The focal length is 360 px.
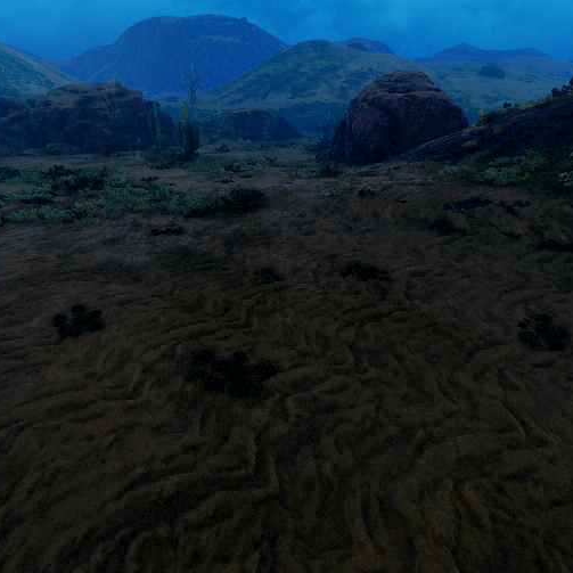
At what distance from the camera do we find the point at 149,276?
5.49 m

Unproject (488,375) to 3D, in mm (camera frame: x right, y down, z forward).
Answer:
(1797, 797, 3148)

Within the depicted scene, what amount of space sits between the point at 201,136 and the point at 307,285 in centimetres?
3997

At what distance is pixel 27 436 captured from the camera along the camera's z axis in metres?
2.67

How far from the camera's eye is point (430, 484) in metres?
2.23

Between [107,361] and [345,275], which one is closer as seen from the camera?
[107,361]

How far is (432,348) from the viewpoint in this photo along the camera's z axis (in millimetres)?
3565

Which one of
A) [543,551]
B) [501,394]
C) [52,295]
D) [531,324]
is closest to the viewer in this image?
[543,551]

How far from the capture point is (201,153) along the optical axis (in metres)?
28.2

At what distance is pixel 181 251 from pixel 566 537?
239 inches

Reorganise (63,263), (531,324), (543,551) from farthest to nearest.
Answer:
(63,263) > (531,324) > (543,551)

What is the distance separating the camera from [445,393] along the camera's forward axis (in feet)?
9.76

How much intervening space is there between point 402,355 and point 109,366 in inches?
110

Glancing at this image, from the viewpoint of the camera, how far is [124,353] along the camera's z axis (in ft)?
12.0

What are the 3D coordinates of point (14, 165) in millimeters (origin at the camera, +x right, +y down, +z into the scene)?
(-14019, -6151, 19683)

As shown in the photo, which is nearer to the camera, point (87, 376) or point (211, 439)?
point (211, 439)

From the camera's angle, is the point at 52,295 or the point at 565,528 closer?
the point at 565,528

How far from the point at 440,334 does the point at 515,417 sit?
1.19 metres

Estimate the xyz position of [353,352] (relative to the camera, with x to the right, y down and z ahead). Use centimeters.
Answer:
(67, 66, 356)

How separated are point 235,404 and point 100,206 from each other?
9.42 m

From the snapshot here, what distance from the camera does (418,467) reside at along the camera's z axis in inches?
91.7

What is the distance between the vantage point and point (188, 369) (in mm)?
3400

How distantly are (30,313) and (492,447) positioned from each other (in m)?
5.07
